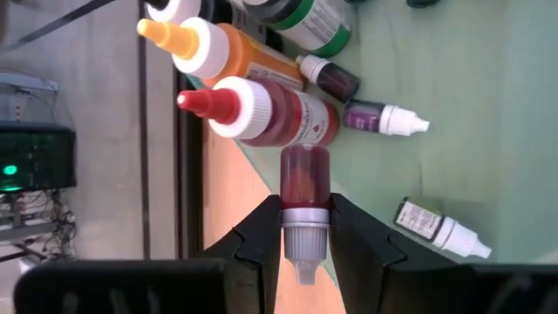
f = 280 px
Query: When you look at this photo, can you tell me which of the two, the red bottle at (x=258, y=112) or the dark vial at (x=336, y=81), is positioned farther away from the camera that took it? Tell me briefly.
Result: I think the dark vial.
